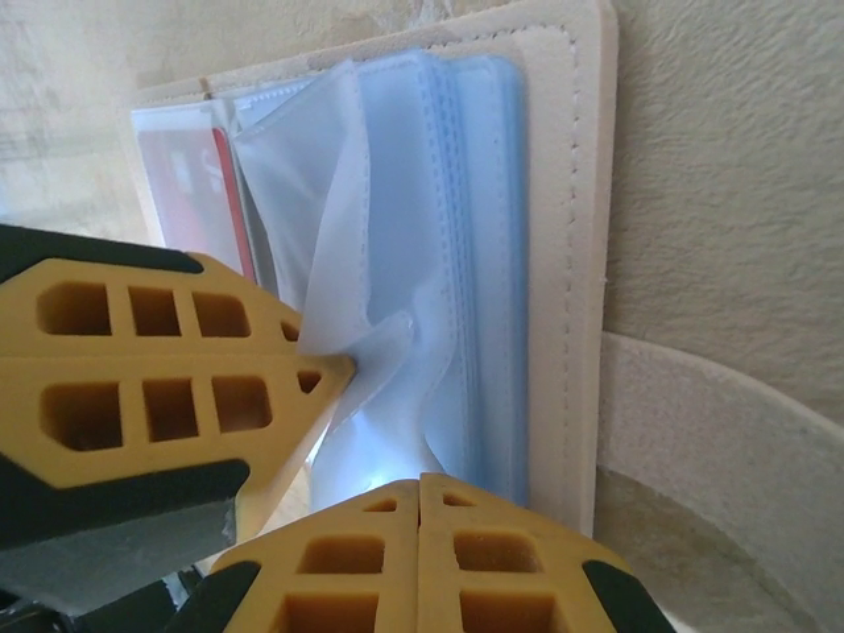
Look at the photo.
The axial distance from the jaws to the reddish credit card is 6.8 cm.
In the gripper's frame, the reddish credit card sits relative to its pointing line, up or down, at 4.6 cm up.
